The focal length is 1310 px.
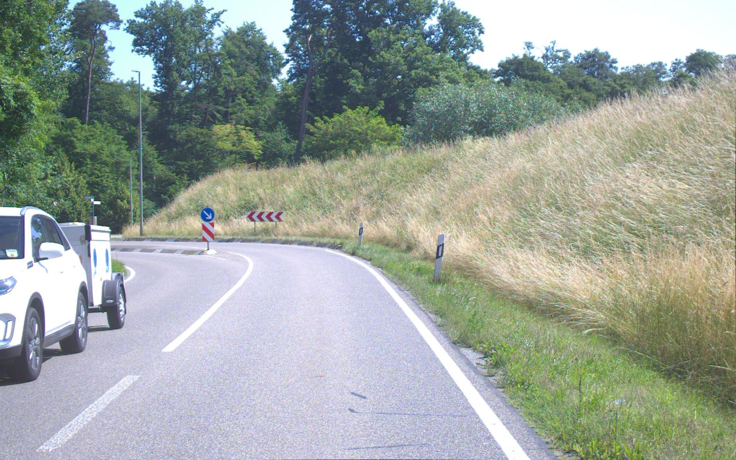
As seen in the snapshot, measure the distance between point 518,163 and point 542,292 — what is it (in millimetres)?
26174

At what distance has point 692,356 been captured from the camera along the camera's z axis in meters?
12.4

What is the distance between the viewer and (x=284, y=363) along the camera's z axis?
507 inches

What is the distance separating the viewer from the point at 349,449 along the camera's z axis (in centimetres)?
828

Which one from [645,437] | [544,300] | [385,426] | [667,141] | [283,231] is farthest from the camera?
[283,231]

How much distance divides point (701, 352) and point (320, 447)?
5.36 m

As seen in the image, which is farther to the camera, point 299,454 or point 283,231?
point 283,231

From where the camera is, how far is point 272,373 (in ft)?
39.8

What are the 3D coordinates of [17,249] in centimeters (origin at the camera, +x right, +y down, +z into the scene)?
(-382, 26, 1441)

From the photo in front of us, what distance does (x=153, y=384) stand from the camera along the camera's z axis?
11.5 m

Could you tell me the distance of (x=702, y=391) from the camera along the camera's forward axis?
429 inches

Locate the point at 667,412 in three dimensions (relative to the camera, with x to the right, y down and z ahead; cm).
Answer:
(199, 122, 865)

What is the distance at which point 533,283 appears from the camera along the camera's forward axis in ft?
69.6

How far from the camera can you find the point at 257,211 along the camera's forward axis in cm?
6792

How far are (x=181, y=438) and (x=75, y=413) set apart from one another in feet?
4.78

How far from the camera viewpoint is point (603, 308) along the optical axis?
1641 centimetres

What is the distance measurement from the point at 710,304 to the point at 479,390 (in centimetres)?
291

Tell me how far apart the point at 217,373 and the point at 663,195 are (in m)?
10.7

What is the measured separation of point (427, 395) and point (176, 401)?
2018mm

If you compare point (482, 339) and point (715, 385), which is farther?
point (482, 339)

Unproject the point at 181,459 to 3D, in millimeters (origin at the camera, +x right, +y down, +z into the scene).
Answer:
(-1124, 1417, 8008)

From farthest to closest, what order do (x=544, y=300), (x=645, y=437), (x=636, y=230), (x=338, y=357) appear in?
1. (x=636, y=230)
2. (x=544, y=300)
3. (x=338, y=357)
4. (x=645, y=437)

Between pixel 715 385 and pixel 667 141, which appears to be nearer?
pixel 715 385
